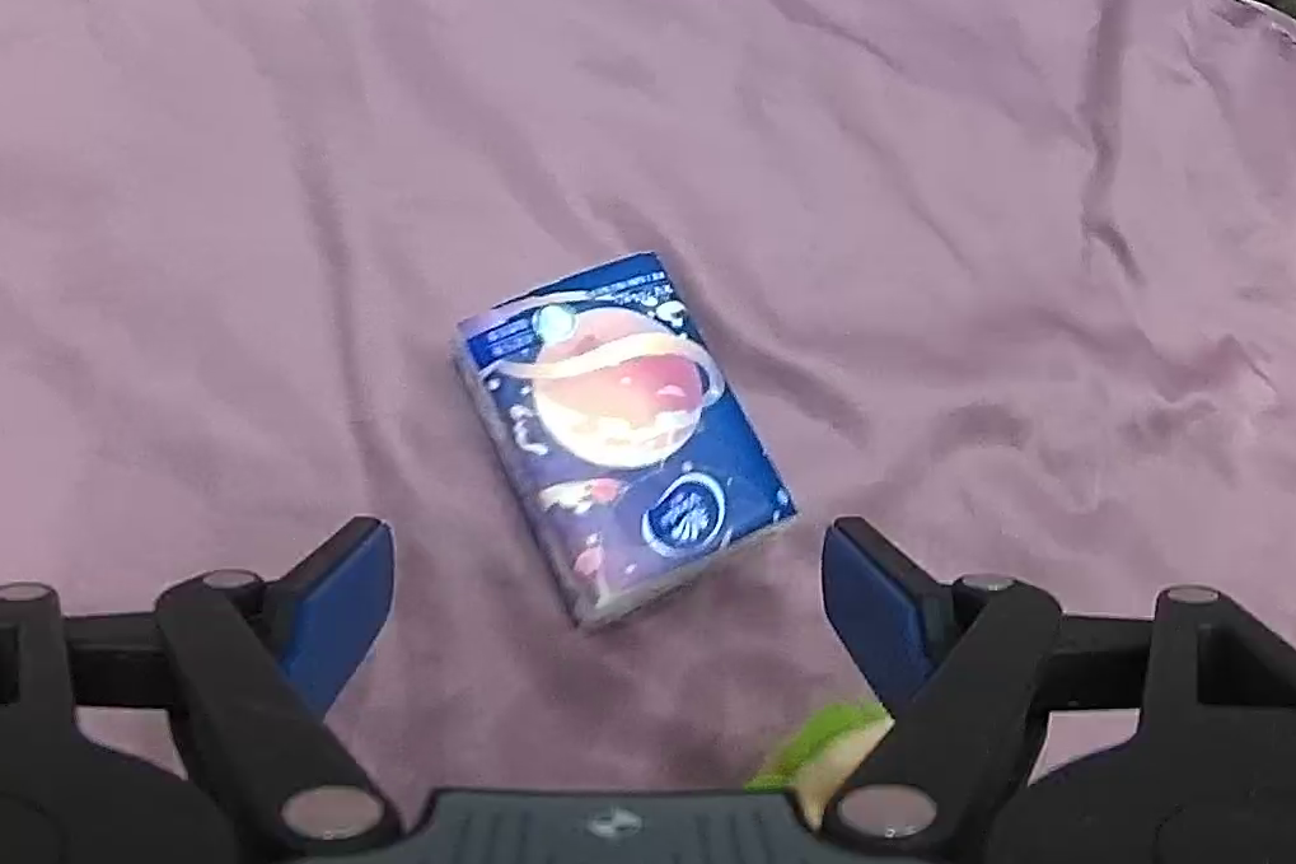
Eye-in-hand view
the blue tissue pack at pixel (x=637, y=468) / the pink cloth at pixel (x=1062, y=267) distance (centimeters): 15.0
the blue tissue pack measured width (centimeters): 5.2
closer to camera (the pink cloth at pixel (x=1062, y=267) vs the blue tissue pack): blue tissue pack
